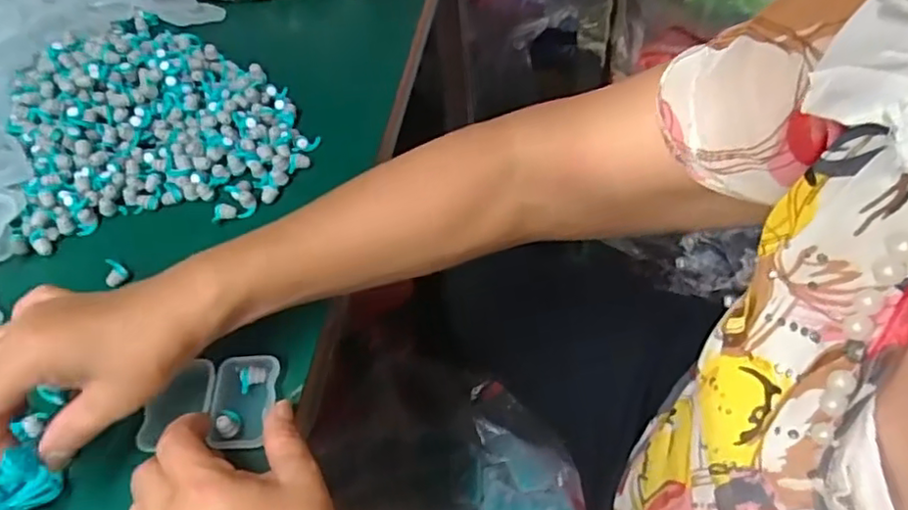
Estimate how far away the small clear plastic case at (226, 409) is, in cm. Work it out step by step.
Edges: (145, 408), (274, 403)
Real size ≈ 7.5 cm
Size in pixels = √((274 − 145)² + (408 − 403)²) = 129 px
Focal length ≈ 630 px
Depth = focal length × real size / size in pixels = 630 × 7.5 / 129 = 36.6 cm
